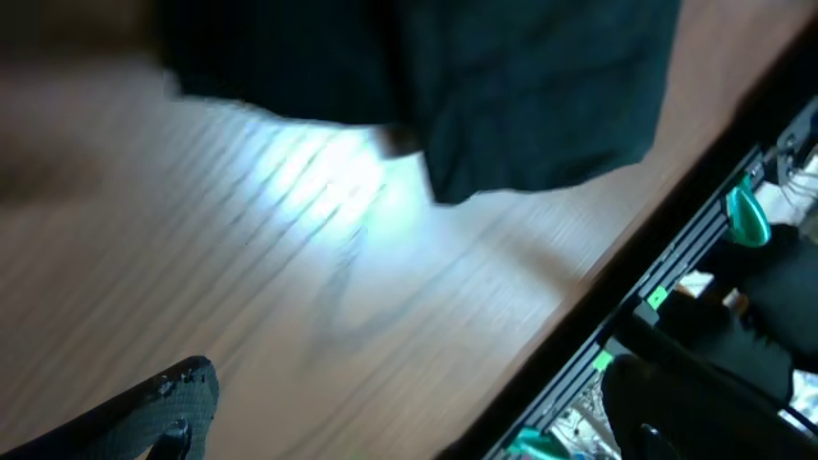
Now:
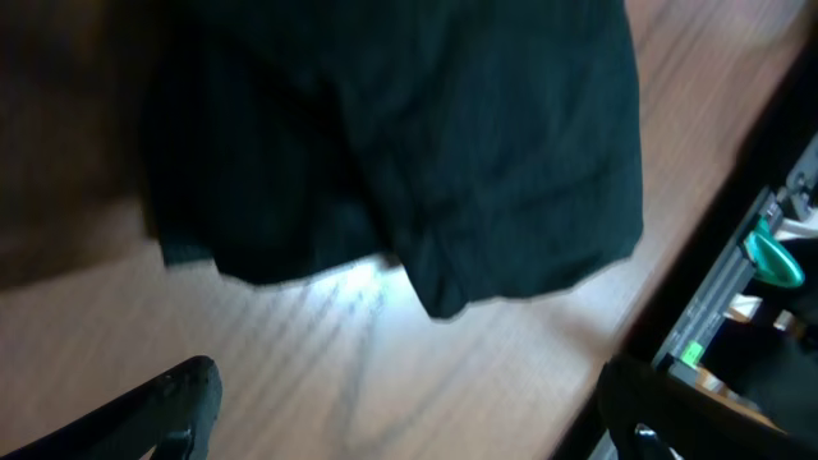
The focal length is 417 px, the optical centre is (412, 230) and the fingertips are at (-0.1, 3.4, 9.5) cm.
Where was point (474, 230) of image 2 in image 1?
[497, 105]
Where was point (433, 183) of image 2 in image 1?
[466, 40]
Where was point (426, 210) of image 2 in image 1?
[454, 74]
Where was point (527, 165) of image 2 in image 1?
[565, 33]
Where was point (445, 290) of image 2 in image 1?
[456, 172]
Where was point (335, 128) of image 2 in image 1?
out of view
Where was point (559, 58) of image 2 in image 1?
out of view
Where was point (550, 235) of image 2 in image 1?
[569, 123]
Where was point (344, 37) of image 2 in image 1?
out of view
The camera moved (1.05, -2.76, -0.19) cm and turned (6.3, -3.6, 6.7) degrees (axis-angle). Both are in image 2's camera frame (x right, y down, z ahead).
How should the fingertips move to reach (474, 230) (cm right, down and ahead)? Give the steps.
In image 1: (497, 105)
Lens distortion: small
Corrected for the turn = (497, 105) rotated by (-6.3, 3.6, -6.7) degrees = (509, 142)
Parallax in y = 142 - 230 = -88 px
Pixels from centre = 142 - 230 = -88 px
Depth = (focal length * move down - pixels from centre * move ahead) / parallax = (417 * (-2.76) - (-88) * (-0.19)) / (-88) = (-1150.92 - 16.72) / (-88) = -1167.64 / (-88) = 13.3 cm
Right of the camera = (x - centre x) * depth / focal length = (474 - 412) * 13.3 / 417 = 2.0 cm
Down from the camera = (y - centre y) * depth / focal length = (230 - 230) * 13.3 / 417 = 0.0 cm
Offset = (right, down, depth) - fingertips = (2.0, 0.0, 13.3) - (-0.1, 3.4, 9.5) = (2.1, -3.4, 3.8) cm
Would the fingertips close on that exact spot? no
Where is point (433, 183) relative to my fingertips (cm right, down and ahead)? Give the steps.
In image 1: (466, 40)
Lens distortion: small
Corrected for the turn = (466, 40) rotated by (-6.3, 3.6, -6.7) degrees = (471, 85)
Parallax in y = 85 - 183 = -98 px
Pixels from centre = 85 - 230 = -145 px
Depth = (focal length * move down - pixels from centre * move ahead) / parallax = (417 * (-2.76) - (-145) * (-0.19)) / (-98) = (-1150.92 - 27.55) / (-98) = -1178.47 / (-98) = 12.0 cm
Right of the camera = (x - centre x) * depth / focal length = (433 - 412) * 12.0 / 417 = 0.6 cm
Down from the camera = (y - centre y) * depth / focal length = (183 - 230) * 12.0 / 417 = -1.4 cm
Offset = (right, down, depth) - fingertips = (0.6, -1.4, 12.0) - (-0.1, 3.4, 9.5) = (0.7, -4.8, 2.5) cm
Would the fingertips close on that exact spot? no
